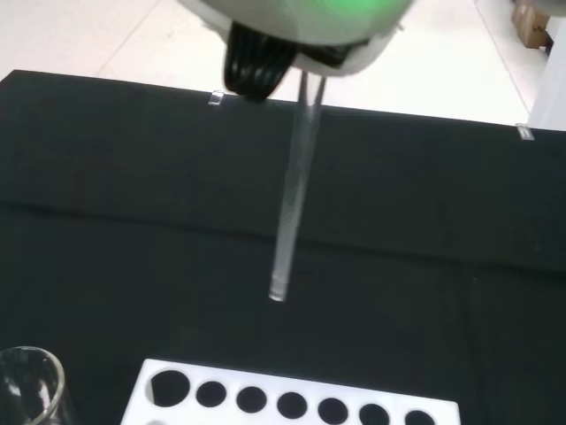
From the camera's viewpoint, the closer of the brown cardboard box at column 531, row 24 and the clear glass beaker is the clear glass beaker.
